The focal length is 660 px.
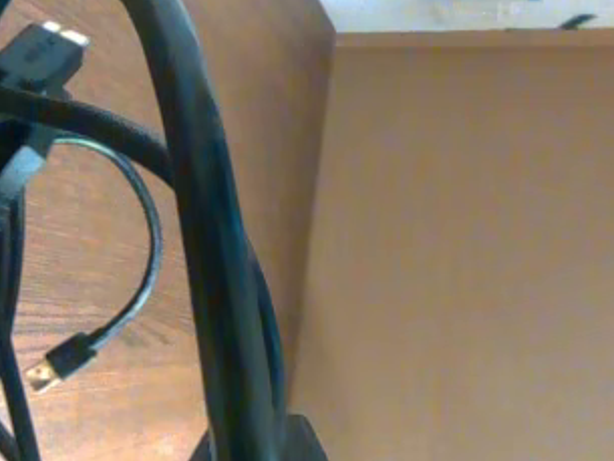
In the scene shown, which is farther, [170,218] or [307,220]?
[307,220]

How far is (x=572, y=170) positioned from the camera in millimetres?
765

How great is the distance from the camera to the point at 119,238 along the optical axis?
434 millimetres

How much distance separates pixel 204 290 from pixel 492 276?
0.74 metres

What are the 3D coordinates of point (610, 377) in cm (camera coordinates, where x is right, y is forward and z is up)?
(32.7, 72.2, -15.8)

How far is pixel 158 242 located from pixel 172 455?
19.3 cm

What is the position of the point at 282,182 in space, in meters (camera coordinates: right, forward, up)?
(-0.028, 0.740, 0.055)

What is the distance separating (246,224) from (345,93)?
0.971 feet

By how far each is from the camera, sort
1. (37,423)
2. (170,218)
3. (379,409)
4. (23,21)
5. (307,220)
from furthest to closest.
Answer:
1. (307,220)
2. (379,409)
3. (170,218)
4. (37,423)
5. (23,21)

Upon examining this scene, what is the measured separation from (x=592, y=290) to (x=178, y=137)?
2.454 ft

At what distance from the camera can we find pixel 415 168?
81.6cm

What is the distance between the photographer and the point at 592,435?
2.360ft

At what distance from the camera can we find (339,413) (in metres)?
0.81

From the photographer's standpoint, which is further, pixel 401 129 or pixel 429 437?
pixel 401 129

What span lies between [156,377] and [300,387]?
35.2 centimetres

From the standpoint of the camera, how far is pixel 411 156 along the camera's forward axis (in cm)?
82.1

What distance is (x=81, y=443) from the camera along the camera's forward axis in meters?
0.41

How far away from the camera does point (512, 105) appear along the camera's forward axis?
2.612ft

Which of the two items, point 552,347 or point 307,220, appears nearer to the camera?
point 552,347

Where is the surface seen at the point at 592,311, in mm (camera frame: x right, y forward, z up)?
(314, 736, -88)

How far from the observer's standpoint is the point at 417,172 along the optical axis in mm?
815

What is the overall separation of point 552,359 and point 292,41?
459 millimetres

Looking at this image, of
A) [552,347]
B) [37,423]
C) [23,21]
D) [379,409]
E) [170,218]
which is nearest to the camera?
[23,21]
